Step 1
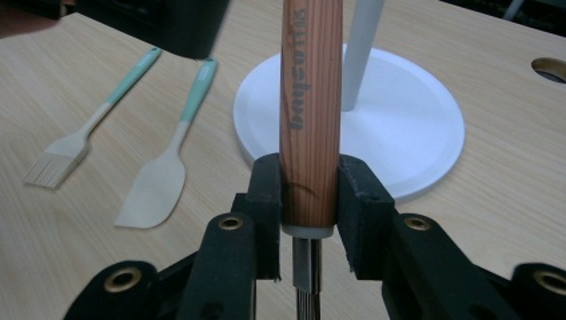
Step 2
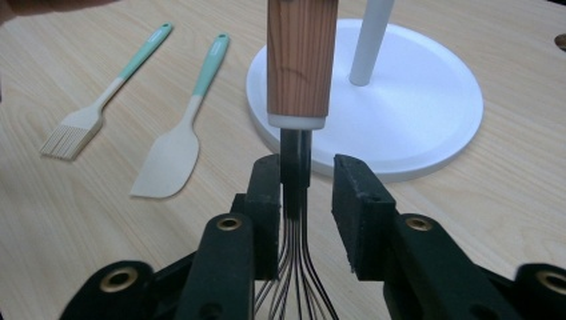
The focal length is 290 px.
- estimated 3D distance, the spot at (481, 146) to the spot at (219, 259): 248mm
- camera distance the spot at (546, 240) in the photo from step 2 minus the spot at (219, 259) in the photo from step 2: 128mm
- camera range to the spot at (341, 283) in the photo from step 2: 175mm
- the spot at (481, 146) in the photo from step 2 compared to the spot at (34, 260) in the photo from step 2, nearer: the spot at (34, 260) in the photo from step 2
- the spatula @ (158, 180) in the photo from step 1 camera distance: 235mm
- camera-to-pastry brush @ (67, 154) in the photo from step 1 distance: 245mm
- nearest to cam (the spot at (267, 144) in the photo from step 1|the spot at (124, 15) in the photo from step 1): the spot at (124, 15) in the photo from step 1
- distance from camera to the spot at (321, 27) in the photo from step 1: 83mm
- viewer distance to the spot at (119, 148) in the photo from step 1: 256mm
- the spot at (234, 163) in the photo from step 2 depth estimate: 229mm
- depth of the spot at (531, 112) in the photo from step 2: 254mm
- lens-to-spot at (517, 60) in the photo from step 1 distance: 335mm
